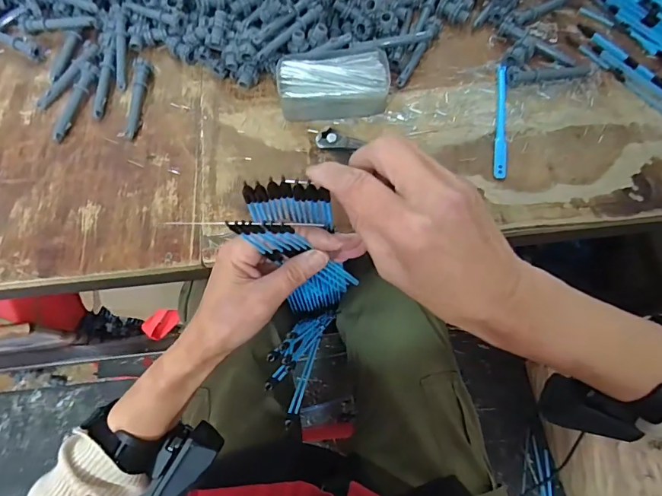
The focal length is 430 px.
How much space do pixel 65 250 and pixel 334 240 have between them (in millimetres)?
291

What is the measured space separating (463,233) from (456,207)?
16 millimetres

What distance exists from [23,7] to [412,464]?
0.702 metres

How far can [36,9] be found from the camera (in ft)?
1.744

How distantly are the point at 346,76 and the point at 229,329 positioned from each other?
30.8 cm

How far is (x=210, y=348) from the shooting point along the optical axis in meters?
0.321

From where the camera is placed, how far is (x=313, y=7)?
1.630 feet

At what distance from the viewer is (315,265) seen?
316 mm

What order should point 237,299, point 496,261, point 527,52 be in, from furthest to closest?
point 527,52
point 237,299
point 496,261

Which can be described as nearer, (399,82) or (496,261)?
(496,261)

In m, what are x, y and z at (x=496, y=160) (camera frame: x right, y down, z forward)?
(0.177, -0.093, 0.461)

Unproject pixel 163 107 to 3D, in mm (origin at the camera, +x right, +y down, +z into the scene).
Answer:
(-190, -160, 491)

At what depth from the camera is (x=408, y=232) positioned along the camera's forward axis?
22.2 cm

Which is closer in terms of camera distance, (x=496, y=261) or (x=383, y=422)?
(x=496, y=261)

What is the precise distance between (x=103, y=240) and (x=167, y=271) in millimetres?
74

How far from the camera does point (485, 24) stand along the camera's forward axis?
0.533m

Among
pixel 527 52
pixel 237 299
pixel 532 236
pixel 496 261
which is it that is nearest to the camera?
pixel 496 261

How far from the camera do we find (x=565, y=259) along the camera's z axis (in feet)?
3.947

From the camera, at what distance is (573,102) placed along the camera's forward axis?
495 mm

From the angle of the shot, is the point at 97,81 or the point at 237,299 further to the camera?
the point at 97,81

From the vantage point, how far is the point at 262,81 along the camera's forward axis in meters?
0.498

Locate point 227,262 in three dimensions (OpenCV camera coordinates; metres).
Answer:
(-0.077, 0.010, 0.318)

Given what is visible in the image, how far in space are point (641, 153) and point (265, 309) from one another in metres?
0.437
